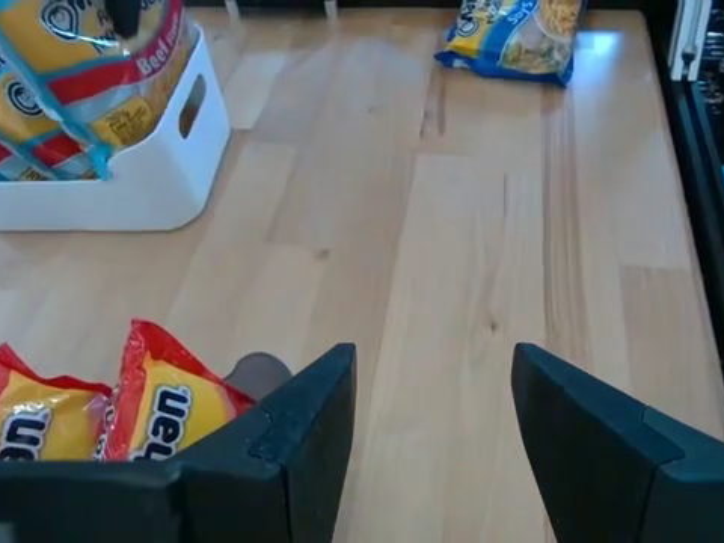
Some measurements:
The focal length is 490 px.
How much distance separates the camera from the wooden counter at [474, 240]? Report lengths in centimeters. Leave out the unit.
32.6

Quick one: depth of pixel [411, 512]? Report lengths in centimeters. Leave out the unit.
24.1

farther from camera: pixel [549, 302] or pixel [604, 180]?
pixel [604, 180]

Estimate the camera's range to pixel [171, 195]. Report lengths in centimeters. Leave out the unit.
34.1

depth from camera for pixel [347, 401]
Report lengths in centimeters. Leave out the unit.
9.2

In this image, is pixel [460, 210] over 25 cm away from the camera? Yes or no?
yes

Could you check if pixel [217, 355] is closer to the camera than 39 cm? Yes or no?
yes

